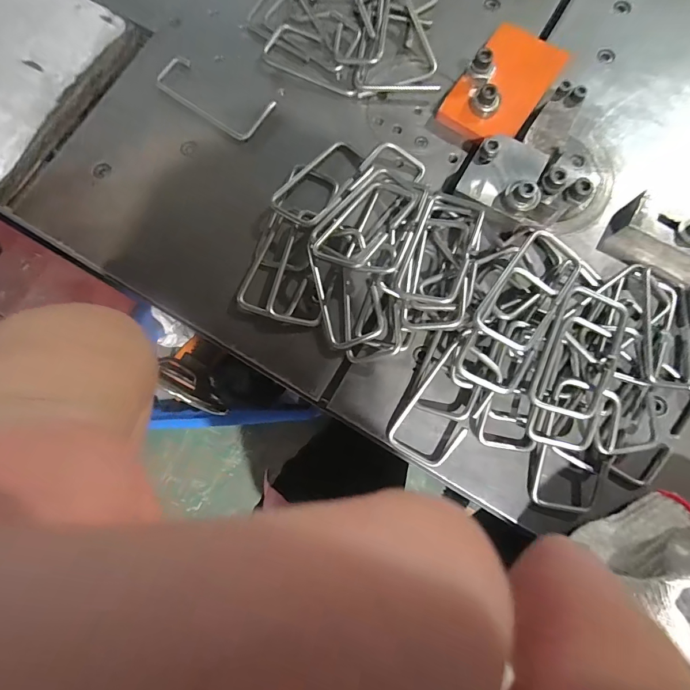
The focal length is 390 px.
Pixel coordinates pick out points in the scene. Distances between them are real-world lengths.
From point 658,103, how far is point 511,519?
43.5 cm

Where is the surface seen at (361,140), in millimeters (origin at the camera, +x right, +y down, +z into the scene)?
(16, -203, 384)

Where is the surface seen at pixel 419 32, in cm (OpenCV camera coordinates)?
(7.5, -31.4, 38.8)

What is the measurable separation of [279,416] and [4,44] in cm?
71.8

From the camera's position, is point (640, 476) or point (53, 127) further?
point (53, 127)

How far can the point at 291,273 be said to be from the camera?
1.167 ft

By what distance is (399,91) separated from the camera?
1.279 feet

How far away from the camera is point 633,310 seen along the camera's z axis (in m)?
0.342

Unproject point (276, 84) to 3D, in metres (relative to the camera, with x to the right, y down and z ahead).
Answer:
(-0.070, -0.265, 0.393)

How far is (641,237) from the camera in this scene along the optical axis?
0.350m

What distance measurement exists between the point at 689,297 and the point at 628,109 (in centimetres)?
20.4

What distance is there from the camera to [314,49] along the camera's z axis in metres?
0.401

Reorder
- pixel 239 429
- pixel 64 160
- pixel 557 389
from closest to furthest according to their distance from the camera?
pixel 557 389 < pixel 64 160 < pixel 239 429

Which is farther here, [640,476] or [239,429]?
[239,429]

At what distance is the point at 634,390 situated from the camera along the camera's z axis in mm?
325

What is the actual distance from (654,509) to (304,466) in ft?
1.462

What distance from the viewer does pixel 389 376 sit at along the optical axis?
1.109ft

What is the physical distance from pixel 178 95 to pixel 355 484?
1.778ft

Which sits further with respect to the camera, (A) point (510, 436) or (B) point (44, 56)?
(B) point (44, 56)

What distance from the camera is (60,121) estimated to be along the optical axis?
400mm

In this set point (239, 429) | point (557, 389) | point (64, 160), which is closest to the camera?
point (557, 389)

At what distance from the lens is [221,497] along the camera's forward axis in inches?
44.21

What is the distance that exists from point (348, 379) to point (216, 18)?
0.410m
